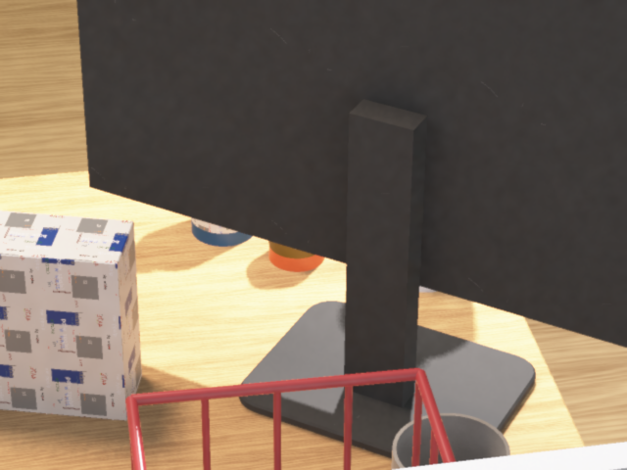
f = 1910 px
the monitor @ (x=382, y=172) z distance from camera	149 centimetres
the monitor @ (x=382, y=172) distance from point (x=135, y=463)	37 centimetres
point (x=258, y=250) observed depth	182 centimetres
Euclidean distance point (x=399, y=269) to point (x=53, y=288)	28 centimetres
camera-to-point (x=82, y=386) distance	159 centimetres
